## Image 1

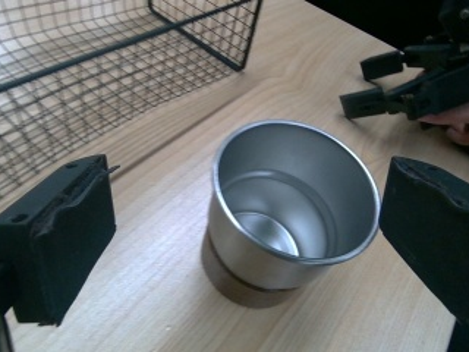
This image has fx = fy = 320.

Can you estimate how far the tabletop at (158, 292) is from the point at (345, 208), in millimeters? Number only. 116
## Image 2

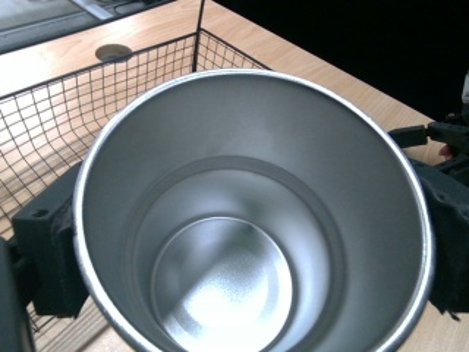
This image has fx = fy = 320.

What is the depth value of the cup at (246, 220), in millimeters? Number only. 108
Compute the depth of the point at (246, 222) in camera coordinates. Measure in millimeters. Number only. 108
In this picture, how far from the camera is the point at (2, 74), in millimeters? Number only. 370
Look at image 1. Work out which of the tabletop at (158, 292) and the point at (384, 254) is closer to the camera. tabletop at (158, 292)
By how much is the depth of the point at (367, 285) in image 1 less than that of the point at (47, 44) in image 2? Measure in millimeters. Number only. 207
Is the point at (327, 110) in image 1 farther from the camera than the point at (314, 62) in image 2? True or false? false
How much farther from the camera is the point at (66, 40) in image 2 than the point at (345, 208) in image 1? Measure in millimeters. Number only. 259
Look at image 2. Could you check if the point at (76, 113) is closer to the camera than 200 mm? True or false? false
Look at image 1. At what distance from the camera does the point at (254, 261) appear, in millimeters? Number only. 137
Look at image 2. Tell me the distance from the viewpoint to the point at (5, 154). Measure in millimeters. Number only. 298
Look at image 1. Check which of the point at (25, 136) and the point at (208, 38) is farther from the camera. point at (208, 38)
